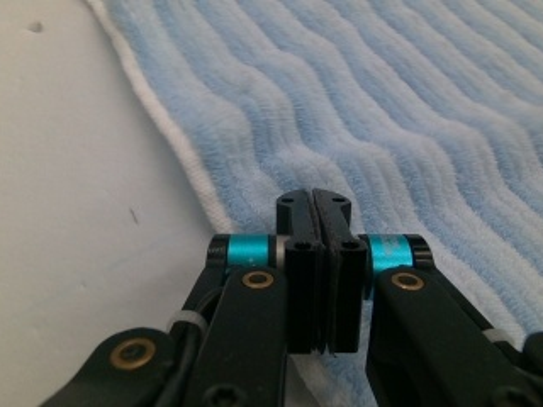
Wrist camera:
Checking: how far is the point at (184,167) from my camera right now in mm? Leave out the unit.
125

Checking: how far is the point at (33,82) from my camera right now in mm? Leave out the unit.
138

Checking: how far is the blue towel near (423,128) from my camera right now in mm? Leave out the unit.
144

